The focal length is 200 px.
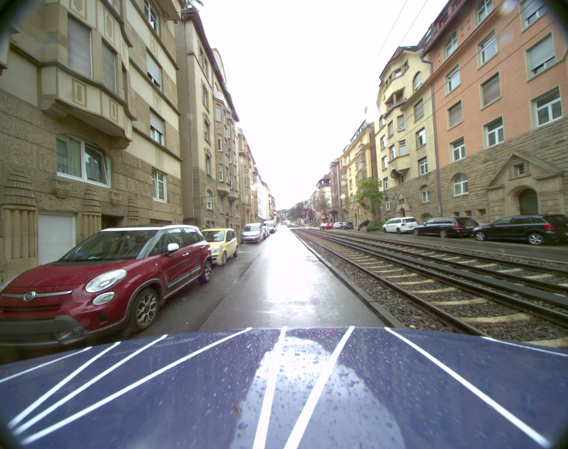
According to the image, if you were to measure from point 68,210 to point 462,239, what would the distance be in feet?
67.5

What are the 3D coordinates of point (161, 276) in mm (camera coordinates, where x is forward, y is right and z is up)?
(3578, -2212, -893)

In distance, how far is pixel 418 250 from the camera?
10.3 meters

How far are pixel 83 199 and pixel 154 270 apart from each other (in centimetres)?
596

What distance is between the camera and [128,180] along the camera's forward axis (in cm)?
891

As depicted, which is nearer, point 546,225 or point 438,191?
point 546,225

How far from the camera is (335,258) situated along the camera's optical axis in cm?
940

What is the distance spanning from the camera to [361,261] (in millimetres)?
8850

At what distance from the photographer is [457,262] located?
25.0 feet

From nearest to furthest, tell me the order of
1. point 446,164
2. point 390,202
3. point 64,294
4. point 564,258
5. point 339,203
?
1. point 64,294
2. point 564,258
3. point 446,164
4. point 390,202
5. point 339,203

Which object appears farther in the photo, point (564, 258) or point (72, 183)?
point (564, 258)

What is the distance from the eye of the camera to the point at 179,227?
42.4ft

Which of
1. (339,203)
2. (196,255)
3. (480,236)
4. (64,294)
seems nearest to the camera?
(64,294)

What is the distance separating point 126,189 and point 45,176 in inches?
118

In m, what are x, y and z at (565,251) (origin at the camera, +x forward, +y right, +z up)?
(8.32, 11.71, -1.02)

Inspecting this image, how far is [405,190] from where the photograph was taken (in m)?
26.3

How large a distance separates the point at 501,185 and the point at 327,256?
1521 centimetres

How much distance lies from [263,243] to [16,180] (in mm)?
14513

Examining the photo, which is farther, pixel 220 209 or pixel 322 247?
pixel 220 209

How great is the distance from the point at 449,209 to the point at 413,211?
17.6ft

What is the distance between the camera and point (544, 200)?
39.8 feet

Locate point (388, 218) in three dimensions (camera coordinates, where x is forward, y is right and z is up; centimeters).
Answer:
(3113, 1611, 135)

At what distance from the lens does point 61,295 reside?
245cm
